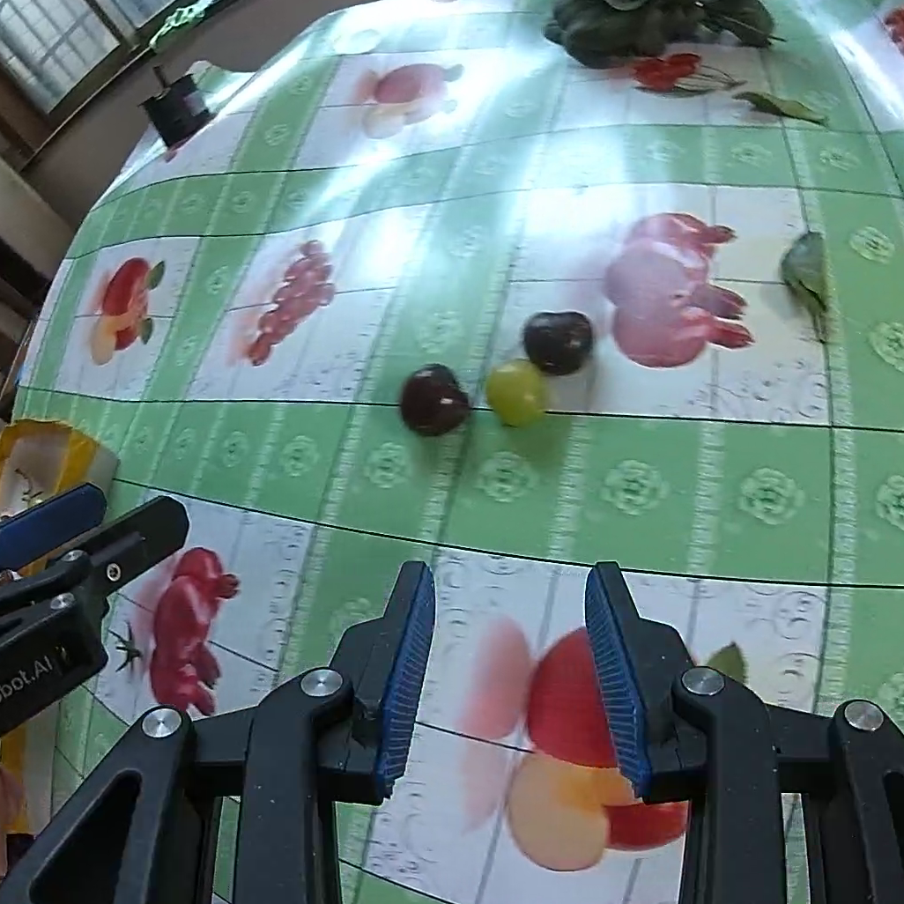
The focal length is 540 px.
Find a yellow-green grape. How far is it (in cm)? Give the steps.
Position in the image: (518, 398)
Edges: (503, 364), (532, 422)
Size in pixels = √((532 − 503)² + (422 − 364)²) = 65 px
Actual size ≈ 2.5 cm
Depth = focal length × actual size / size in pixels = 540 × 2.5 / 65 = 20.8 cm
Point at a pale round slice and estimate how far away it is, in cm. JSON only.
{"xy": [557, 819], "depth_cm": 14.8}
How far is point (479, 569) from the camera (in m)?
0.20
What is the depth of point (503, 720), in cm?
16.9
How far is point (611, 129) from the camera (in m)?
0.28
